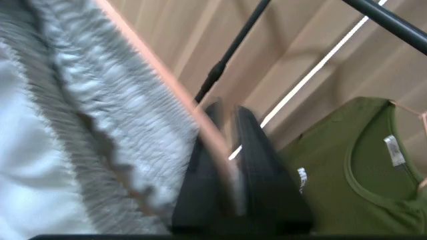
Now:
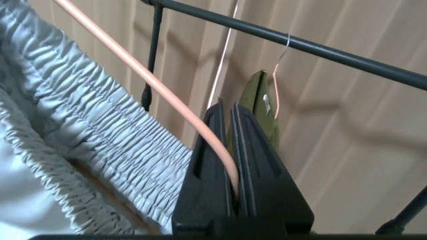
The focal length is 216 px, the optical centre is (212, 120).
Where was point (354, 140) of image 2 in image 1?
out of view
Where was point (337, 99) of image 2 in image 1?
out of view
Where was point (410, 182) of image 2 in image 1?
out of view
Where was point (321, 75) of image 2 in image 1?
out of view
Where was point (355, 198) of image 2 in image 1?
out of view
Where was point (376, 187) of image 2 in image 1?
out of view
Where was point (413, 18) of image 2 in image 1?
out of view
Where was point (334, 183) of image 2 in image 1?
out of view
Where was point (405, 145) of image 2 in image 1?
out of view
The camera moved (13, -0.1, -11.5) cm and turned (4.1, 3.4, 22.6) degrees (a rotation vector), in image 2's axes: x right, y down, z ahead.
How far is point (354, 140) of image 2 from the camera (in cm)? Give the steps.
Same point in image 1: out of view, so can't triangulate
Depth ≈ 62.9 cm
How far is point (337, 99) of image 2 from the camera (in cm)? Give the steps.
Same point in image 1: out of view, so can't triangulate
Depth ≈ 60.1 cm
